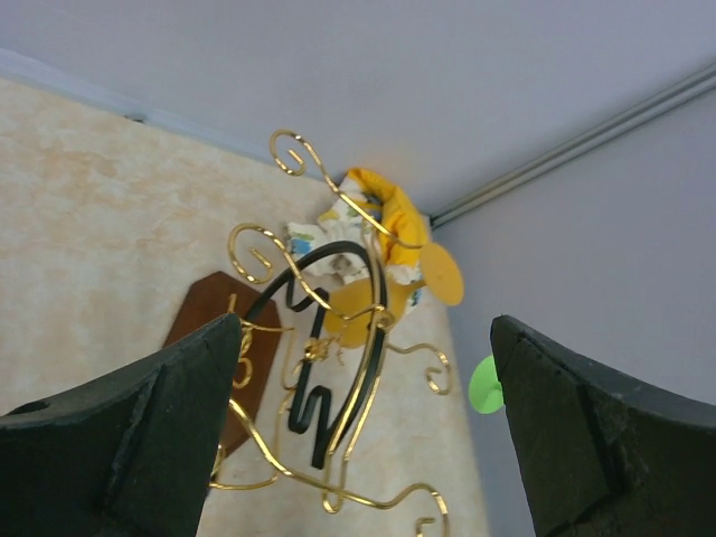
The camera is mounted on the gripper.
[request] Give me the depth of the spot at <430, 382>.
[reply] 78.7 centimetres
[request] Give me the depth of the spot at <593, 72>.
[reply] 65.2 centimetres
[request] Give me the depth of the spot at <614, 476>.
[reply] 7.5 centimetres
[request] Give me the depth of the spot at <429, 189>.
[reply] 91.7 centimetres
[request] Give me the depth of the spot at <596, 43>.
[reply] 59.8 centimetres
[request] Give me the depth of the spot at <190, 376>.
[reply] 10.8 centimetres
